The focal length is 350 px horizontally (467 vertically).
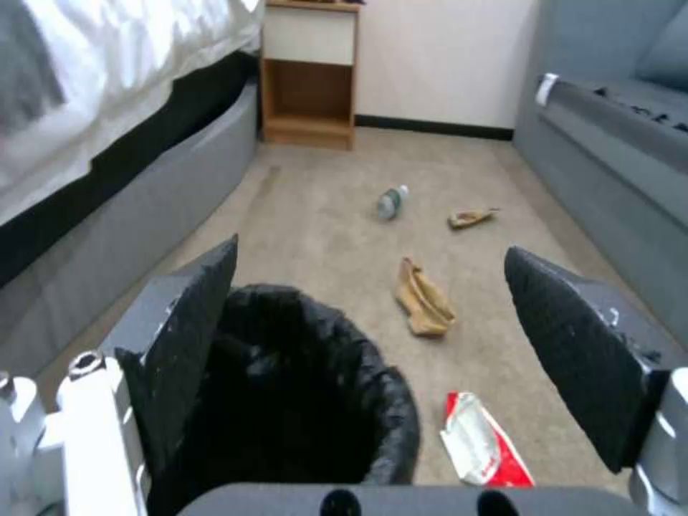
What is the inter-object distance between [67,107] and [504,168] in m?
1.534

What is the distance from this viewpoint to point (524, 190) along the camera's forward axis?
1394 millimetres

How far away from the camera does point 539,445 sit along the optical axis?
0.608 meters

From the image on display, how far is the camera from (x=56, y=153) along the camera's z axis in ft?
1.631

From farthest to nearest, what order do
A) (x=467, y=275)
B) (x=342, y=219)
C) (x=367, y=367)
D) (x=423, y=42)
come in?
(x=423, y=42) > (x=342, y=219) > (x=467, y=275) > (x=367, y=367)

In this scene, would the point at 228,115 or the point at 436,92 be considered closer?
the point at 228,115

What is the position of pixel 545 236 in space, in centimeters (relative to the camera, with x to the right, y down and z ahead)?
(65.3, -4.7, 113.9)

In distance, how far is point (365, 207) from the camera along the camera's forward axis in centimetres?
119.1

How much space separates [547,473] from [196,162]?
97.2 cm

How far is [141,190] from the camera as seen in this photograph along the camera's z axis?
79.6 cm

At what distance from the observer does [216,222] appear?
1051 mm

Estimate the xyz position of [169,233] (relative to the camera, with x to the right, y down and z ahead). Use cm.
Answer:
(-45.8, -4.3, 91.1)

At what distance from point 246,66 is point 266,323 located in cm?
127.6

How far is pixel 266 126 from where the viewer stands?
1.556 m

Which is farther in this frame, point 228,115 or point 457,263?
point 228,115

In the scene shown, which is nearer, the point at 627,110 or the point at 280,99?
the point at 627,110

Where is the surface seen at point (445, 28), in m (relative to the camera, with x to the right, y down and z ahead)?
(0.478, -0.810, 1.661)

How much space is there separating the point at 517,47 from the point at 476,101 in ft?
0.820

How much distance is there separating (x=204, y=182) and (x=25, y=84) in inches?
23.35

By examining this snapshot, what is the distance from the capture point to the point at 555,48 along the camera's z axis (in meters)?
1.508

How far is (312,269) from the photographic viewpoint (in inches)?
36.33

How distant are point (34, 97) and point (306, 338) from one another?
42.2 cm

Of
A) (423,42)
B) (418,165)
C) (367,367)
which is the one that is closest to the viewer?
(367,367)
